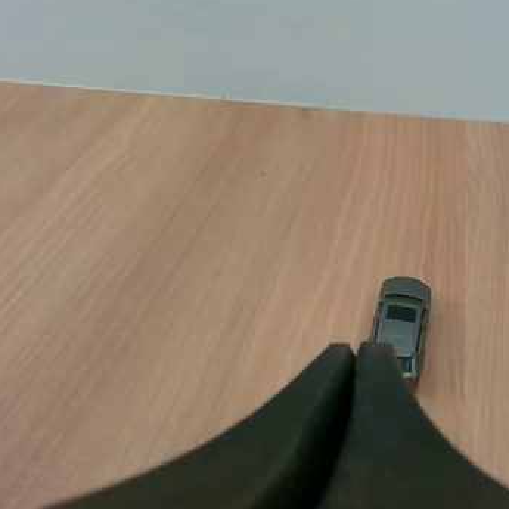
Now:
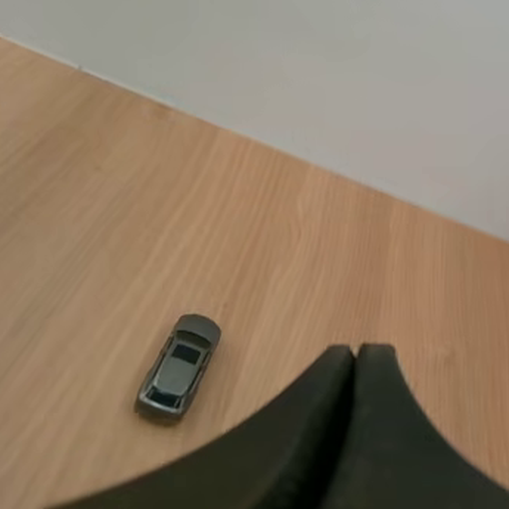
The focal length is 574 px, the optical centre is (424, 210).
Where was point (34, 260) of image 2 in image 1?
[227, 263]
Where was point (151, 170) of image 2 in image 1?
[312, 163]
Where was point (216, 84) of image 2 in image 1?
[348, 68]
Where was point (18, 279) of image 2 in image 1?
[217, 283]
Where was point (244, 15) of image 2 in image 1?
out of view
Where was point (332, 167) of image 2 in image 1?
[489, 117]
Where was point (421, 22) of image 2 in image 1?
out of view
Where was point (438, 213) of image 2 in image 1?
out of view
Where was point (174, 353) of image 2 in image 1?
[389, 315]
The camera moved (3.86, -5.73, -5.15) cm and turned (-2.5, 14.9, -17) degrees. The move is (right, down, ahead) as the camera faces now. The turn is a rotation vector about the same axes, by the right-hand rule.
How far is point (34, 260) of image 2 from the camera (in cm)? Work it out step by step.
Same point in image 1: (227, 263)
Lens distortion: small
Without the rotation = (227, 263) rotated by (2.5, -14.9, 17) degrees = (37, 151)
Disparity in y = 151 - 260 = -109 px
Pixels from centre = 151 - 210 = -59 px
Depth = (focal length * move down - pixels from centre * move ahead) / disparity = (574 * (-5.73) - (-59) * (-5.15)) / (-109) = (-3289.02 - 303.85) / (-109) = -3592.87 / (-109) = 33.0 cm
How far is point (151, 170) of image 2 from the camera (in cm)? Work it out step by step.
Same point in image 1: (312, 163)
Lens distortion: small
Without the rotation = (312, 163) rotated by (2.5, -14.9, 17) degrees = (171, 76)
Disparity in y = 76 - 170 = -94 px
Pixels from centre = 76 - 210 = -134 px
Depth = (focal length * move down - pixels from centre * move ahead) / disparity = (574 * (-5.73) - (-134) * (-5.15)) / (-94) = (-3289.02 - 690.1) / (-94) = -3979.12 / (-94) = 42.3 cm
